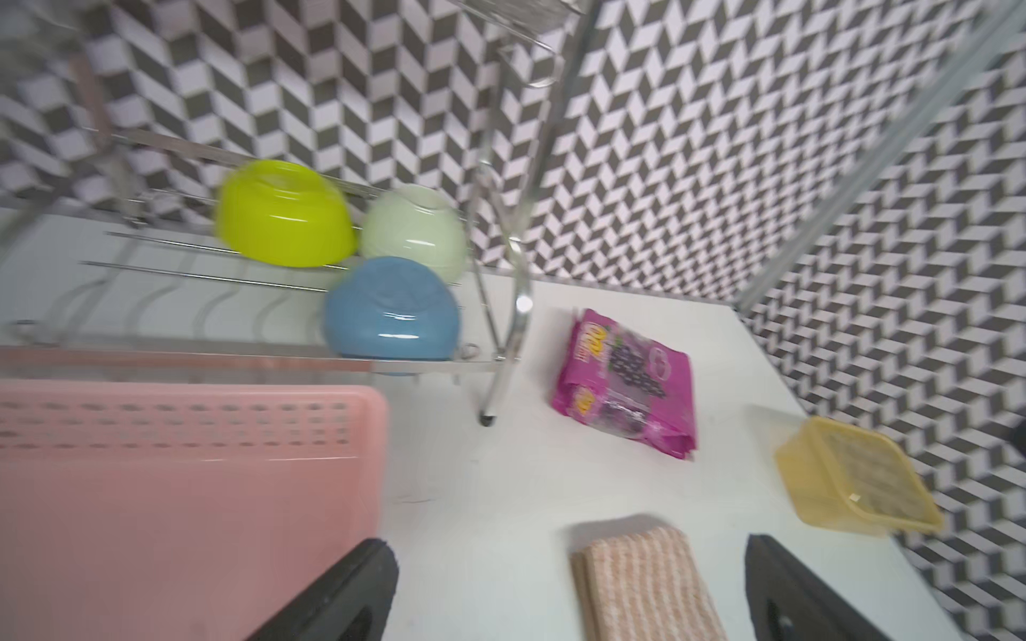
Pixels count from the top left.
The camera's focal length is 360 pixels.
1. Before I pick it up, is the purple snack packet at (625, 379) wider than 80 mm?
Yes
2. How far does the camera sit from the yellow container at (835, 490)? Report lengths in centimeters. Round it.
Estimated at 39 cm.
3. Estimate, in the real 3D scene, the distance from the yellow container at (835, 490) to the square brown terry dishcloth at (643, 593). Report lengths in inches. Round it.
About 10 in apart.
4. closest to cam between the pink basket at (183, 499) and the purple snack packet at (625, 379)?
I'd say the pink basket.
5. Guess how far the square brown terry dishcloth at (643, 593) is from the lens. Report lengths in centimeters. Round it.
Around 31 cm.
